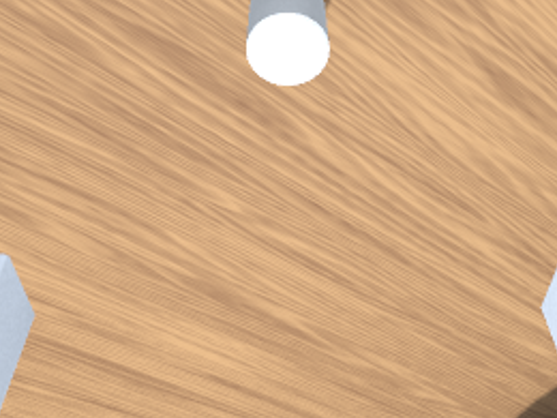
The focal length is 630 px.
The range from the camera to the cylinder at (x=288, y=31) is eighteen centimetres.
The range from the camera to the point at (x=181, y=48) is twenty-two centimetres.
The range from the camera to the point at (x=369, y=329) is thirty-four centimetres.
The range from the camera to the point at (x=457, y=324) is thirty-four centimetres.
